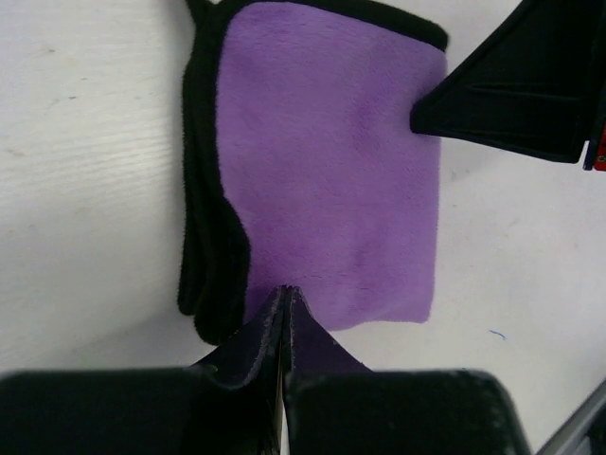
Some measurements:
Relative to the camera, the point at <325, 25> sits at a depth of 6.3 in.
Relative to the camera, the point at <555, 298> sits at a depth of 13.2 in.
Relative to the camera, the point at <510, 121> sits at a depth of 6.4 in.
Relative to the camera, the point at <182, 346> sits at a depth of 6.6 in.
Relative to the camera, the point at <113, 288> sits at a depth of 6.0 in.
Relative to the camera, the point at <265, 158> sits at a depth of 6.3 in.
